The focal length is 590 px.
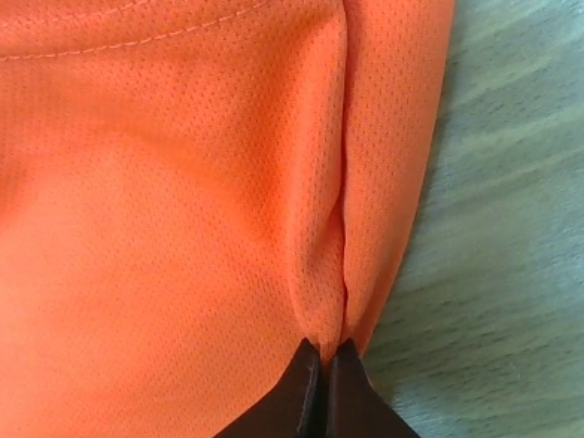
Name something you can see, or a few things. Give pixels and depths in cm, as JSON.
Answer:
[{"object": "orange t-shirt", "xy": [97, 212], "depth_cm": 15.5}]

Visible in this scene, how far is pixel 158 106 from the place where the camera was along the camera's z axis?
0.138m

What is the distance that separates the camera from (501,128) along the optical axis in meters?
0.126

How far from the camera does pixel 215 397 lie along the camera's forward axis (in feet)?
0.526

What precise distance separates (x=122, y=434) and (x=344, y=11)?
0.436ft

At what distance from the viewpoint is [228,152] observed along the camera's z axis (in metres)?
0.138

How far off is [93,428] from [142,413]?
0.019 metres

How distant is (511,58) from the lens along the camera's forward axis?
123mm

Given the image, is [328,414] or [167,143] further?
[167,143]

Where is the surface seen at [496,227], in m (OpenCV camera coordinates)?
(0.047, 0.002, 0.131)

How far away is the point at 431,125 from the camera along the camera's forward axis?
0.422 feet

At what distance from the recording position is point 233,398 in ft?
0.520

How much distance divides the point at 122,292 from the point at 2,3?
7.2 cm

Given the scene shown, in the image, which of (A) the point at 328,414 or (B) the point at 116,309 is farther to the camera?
(B) the point at 116,309

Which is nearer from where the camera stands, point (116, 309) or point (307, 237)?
point (307, 237)

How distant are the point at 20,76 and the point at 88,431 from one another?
0.335ft

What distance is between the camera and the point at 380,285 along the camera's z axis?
0.452ft

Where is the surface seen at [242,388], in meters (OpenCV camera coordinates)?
(-0.013, 0.046, 0.157)
